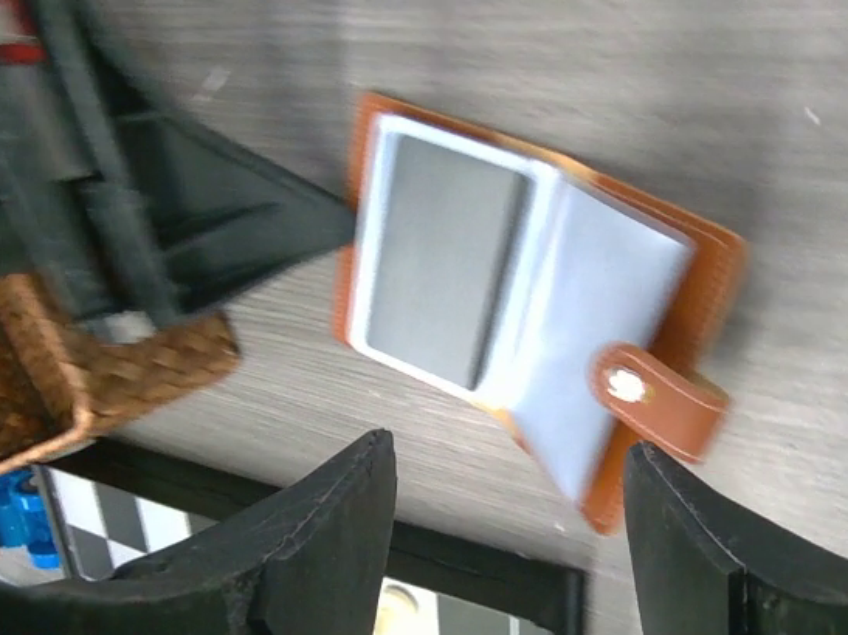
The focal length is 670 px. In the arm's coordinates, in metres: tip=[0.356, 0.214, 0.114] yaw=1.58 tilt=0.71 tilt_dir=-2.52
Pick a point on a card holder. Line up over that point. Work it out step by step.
Card holder: at (625, 386)
Where the gripper would land: (598, 376)
Gap right in the image ≈ 0.009 m
Gap up in the image ≈ -0.002 m
Image right, in the arm's axes = (cos(yaw), sin(yaw)) = (cos(1.58), sin(1.58)) = (-0.009, 1.000)
Image up, in the arm's axes = (-sin(yaw), cos(yaw)) = (-1.000, -0.009)
Move = gap right × image right + gap up × image up = 0.009 × (-0.009, 1.000) + (-0.002) × (-1.000, -0.009) = (0.002, 0.009) m
Target = tip + move = (0.356, 0.214) + (0.002, 0.009) = (0.358, 0.223) m
Distance to move = √(0.002² + 0.009²) = 0.009 m
Lined up to begin with (within 0.02 m)? 0.009 < 0.02, so yes
